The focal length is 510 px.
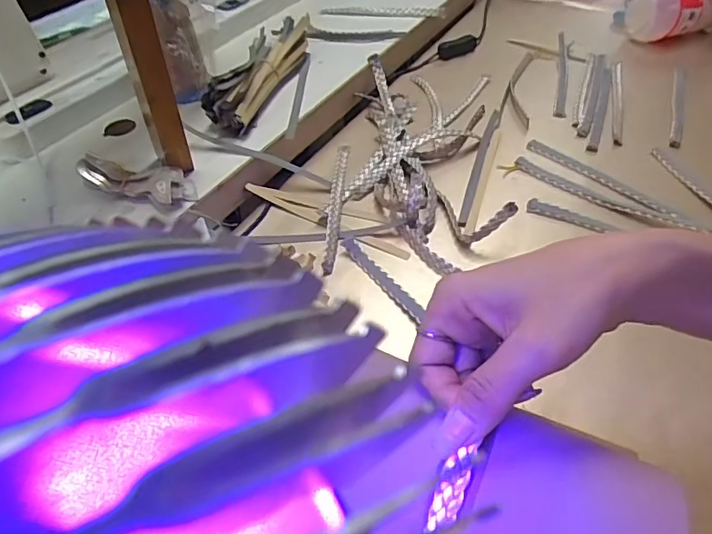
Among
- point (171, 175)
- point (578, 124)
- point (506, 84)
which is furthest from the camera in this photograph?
point (506, 84)

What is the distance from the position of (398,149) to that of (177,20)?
26.7 centimetres

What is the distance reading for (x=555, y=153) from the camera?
0.55 meters

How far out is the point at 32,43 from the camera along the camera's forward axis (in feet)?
1.89

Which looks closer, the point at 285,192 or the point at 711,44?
the point at 285,192

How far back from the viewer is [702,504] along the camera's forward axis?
1.042 ft

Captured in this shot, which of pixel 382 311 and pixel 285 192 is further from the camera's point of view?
pixel 285 192

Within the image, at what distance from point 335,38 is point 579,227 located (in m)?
0.42

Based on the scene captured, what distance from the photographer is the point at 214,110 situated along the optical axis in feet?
1.77

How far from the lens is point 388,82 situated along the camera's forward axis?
0.66 metres

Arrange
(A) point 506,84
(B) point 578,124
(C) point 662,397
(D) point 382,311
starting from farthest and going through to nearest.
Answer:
1. (A) point 506,84
2. (B) point 578,124
3. (D) point 382,311
4. (C) point 662,397

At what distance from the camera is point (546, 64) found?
69.7cm

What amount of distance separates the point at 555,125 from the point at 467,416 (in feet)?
1.57

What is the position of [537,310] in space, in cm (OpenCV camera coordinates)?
(7.6, 1.8, 21.4)

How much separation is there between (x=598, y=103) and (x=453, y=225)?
0.28 m

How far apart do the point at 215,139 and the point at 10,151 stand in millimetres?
210

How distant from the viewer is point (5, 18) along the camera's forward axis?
55.2cm

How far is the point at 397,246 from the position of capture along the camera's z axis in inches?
18.93

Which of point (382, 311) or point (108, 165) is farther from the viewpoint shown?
point (108, 165)

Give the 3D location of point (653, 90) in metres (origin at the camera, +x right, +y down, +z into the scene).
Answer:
(0.395, -0.235, 0.677)

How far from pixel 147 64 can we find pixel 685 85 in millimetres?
628

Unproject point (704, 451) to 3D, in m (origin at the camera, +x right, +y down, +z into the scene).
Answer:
(0.230, 0.122, 0.337)

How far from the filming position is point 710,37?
2.378 feet
